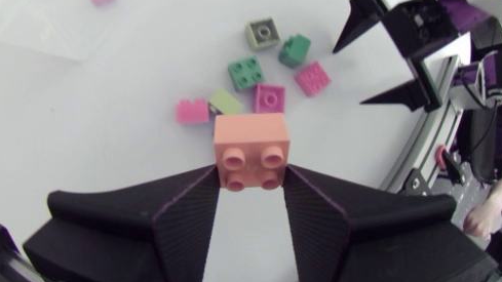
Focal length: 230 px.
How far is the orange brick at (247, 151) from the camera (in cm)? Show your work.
Physical size ≈ 3.1 cm
Opposite edges: (216, 153), (288, 150)
Size in pixels = √((288 - 216)² + (153 - 150)²) = 72 px
Depth = focal length × physical size / size in pixels = 230 × 3.1 / 72 = 9.9 cm
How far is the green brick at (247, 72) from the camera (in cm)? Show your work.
Physical size ≈ 3.4 cm
Opposite edges: (231, 79), (260, 68)
Size in pixels = √((260 - 231)² + (79 - 68)²) = 31 px
Depth = focal length × physical size / size in pixels = 230 × 3.4 / 31 = 25.2 cm
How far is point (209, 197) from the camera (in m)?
0.087
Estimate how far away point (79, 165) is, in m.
0.218
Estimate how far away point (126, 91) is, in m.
0.237
